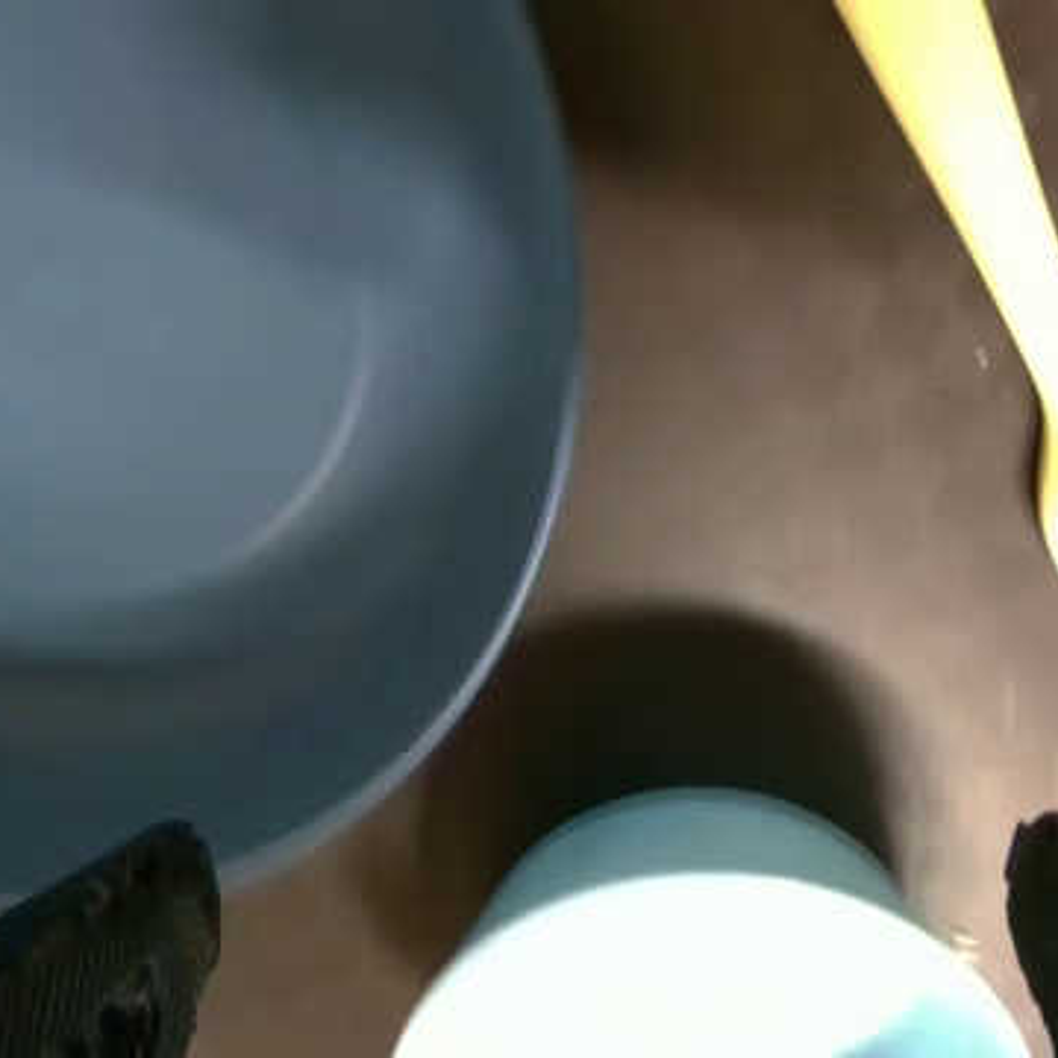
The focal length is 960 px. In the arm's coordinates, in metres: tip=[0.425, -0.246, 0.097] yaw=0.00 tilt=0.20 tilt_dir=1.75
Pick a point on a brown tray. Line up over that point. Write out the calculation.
Brown tray: at (809, 636)
Going straight down, the gripper lands at: (618, 571)
Gap right in the image ≈ 0.039 m
Gap up in the image ≈ -0.013 m
Image right, in the arm's axes = (cos(yaw), sin(yaw)) = (cos(0.00), sin(0.00)) = (1.000, 0.000)
Image up, in the arm's axes = (-sin(yaw), cos(yaw)) = (0.000, 1.000)
Move = gap right × image right + gap up × image up = 0.039 × (1.000, 0.000) + (-0.013) × (0.000, 1.000) = (0.039, -0.013) m
Goal = tip + move = (0.425, -0.246) + (0.039, -0.013) = (0.464, -0.259) m
Length of the move = √(0.039² + (-0.013)²) = 0.041 m
Lined up to begin with (within 0.02 m)? 0.041 ≥ 0.02, so no
